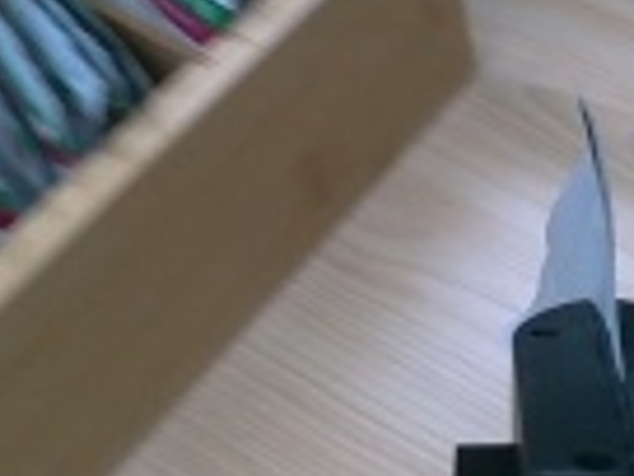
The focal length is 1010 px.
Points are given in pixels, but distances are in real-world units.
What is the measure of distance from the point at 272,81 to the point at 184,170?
0.104 feet

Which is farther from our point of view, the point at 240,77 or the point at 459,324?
the point at 459,324

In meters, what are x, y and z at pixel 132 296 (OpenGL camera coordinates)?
(-0.043, -0.014, -0.256)

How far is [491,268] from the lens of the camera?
28.5 cm

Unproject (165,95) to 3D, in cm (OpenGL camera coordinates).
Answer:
(-3.3, 3.2, -24.8)

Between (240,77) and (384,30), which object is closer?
(240,77)

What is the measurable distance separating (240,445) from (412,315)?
0.058m

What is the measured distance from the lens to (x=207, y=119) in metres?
0.248

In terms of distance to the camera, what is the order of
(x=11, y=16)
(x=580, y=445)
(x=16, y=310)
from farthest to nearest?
(x=11, y=16), (x=16, y=310), (x=580, y=445)

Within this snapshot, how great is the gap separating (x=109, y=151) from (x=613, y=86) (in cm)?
15.6

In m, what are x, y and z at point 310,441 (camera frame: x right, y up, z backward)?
(-0.001, -0.054, -0.271)

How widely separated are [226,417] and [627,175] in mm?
134

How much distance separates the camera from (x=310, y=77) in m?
0.268

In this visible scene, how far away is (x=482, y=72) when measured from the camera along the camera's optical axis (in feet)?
1.069

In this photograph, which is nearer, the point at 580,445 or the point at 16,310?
the point at 580,445

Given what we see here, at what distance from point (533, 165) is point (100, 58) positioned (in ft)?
0.417

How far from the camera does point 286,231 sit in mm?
290

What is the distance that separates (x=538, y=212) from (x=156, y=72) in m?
0.111

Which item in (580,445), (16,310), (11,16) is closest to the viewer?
(580,445)

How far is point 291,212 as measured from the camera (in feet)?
0.941

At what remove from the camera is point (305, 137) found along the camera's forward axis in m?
0.278

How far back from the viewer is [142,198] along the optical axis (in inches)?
9.61

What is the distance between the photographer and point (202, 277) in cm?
27.2
